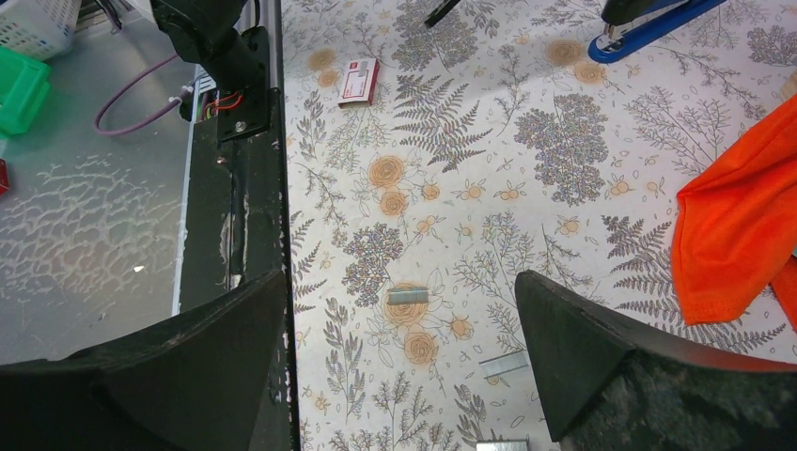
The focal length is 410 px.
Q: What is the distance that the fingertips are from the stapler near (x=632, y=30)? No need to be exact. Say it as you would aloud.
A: Forty-three centimetres.
